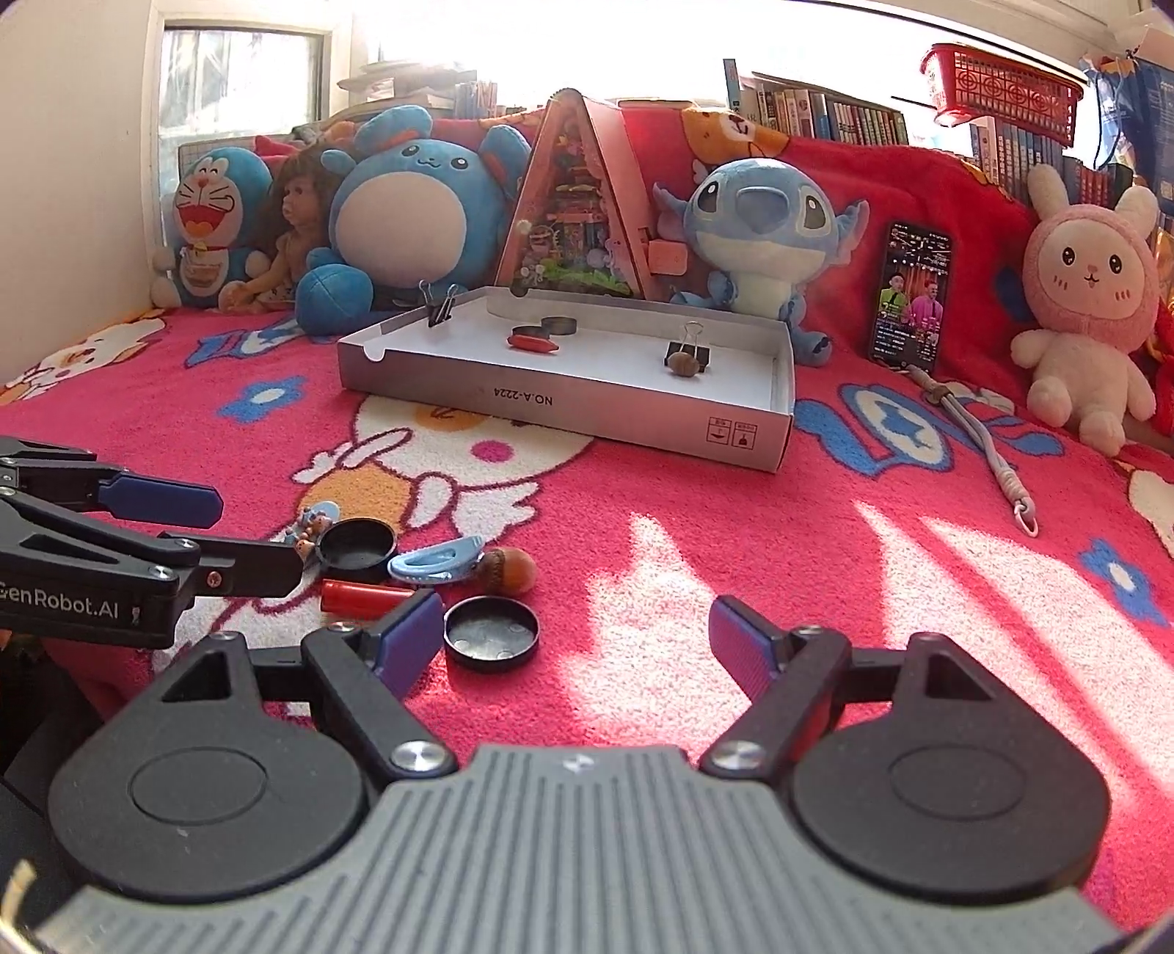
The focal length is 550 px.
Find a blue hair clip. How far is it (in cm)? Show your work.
Location: (450, 561)
Opposite edges: (393, 577), (482, 553)
Size in pixels = √((482 − 393)² + (577 − 553)²) = 92 px
Actual size ≈ 3.6 cm
Depth = focal length × actual size ÷ size in pixels = 550 × 3.6 ÷ 92 = 21.5 cm
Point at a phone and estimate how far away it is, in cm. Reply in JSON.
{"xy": [915, 276], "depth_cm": 47.0}
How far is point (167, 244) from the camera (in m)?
0.606
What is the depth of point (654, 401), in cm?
29.1
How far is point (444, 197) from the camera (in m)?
0.502
